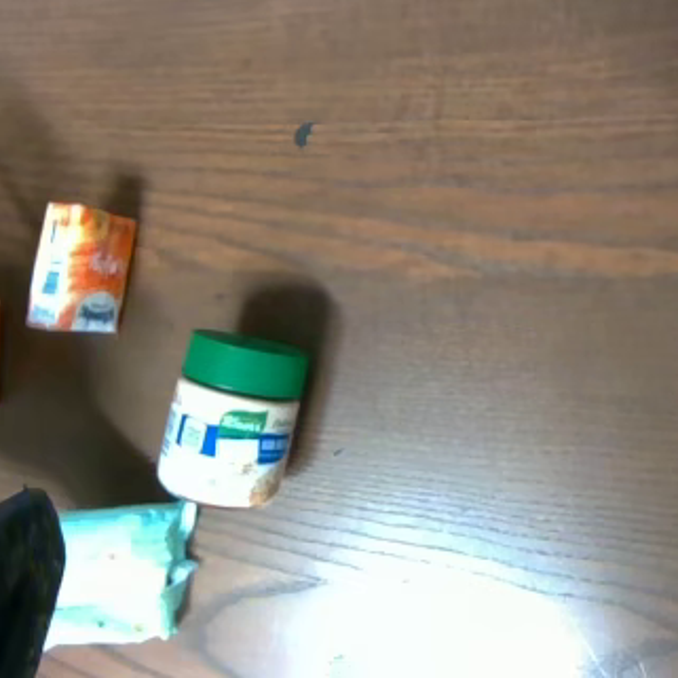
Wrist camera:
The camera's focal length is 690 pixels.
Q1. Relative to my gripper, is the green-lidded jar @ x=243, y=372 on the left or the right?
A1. The answer is left.

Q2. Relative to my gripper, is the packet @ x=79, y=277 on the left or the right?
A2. The answer is left.

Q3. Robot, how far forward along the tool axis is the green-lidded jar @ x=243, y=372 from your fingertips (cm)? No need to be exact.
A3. Close to 23 centimetres.

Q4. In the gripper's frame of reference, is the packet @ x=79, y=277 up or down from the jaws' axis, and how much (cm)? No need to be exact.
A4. Go 9 centimetres down.

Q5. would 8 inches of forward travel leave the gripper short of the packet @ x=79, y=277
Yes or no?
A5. yes

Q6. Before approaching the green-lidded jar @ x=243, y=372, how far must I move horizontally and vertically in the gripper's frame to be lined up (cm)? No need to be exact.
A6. You'd move 8 centimetres left and 11 centimetres down.

